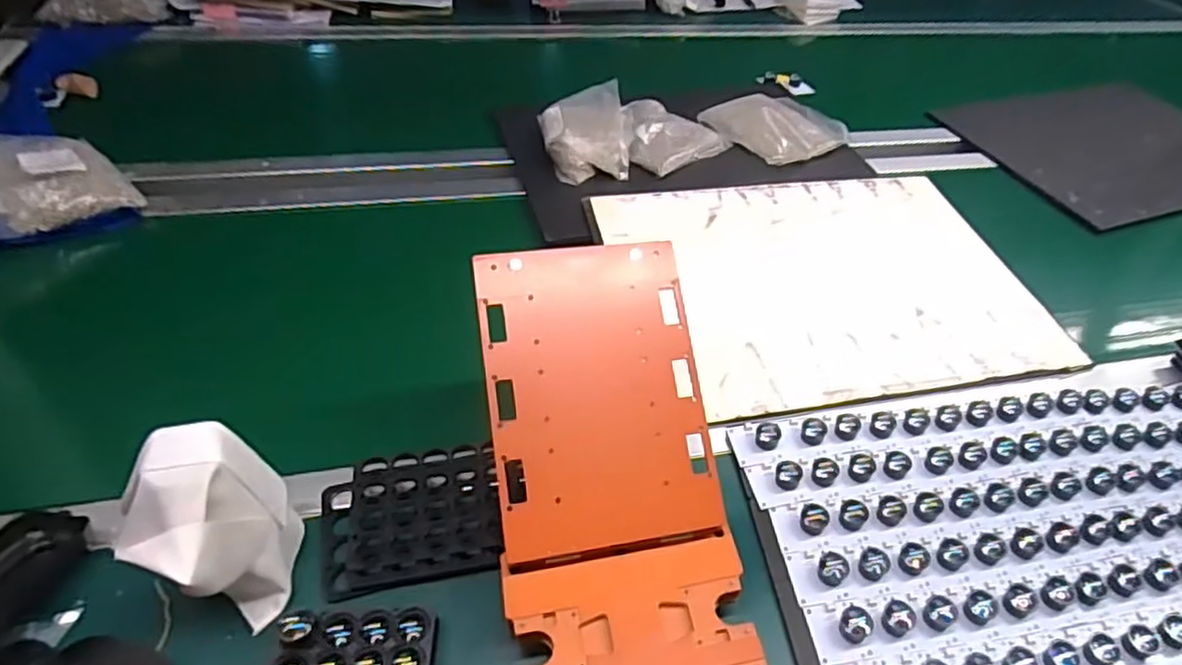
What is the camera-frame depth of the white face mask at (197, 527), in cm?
45.8
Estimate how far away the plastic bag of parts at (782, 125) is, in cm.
101.9
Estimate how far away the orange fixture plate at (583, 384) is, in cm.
52.1
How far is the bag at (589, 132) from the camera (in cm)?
93.6
